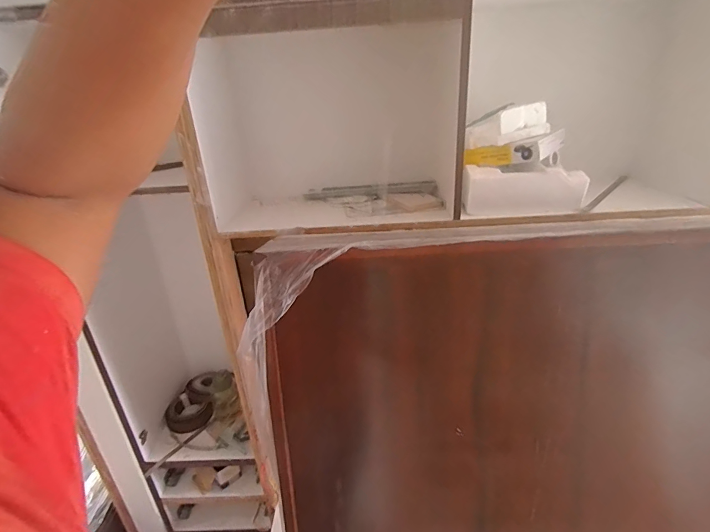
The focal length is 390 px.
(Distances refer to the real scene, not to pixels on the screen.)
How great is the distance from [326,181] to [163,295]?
3.061 feet

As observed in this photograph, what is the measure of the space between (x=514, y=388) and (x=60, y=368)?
2.310ft

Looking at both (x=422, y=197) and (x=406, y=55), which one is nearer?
(x=406, y=55)

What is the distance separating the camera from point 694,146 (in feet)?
3.478

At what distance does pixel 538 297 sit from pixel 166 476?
1621 mm

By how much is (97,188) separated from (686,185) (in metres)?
1.387

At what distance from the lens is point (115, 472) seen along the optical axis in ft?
4.740

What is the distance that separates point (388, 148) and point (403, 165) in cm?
7.3

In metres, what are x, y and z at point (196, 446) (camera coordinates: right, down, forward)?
(-0.617, 0.706, 1.502)

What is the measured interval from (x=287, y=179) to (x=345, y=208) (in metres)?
0.239

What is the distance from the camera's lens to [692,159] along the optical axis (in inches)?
41.96

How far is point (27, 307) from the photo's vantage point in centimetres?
22.7

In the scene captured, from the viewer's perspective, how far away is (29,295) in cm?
22.9

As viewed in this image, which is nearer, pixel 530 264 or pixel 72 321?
pixel 72 321

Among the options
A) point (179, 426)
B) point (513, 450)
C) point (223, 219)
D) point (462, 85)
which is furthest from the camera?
point (179, 426)

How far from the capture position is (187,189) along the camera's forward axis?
41.99 inches

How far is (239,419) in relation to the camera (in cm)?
152.6

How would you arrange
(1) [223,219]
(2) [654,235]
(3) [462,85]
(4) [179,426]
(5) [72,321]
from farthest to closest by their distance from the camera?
(4) [179,426] → (1) [223,219] → (3) [462,85] → (2) [654,235] → (5) [72,321]

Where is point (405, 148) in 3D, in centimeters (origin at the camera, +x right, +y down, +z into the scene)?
(15.6, -36.2, 118.2)

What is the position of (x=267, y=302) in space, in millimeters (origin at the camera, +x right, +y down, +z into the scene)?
(-164, 69, 719)

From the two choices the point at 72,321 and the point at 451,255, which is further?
the point at 451,255

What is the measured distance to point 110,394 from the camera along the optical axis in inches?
53.87

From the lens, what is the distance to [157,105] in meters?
0.236
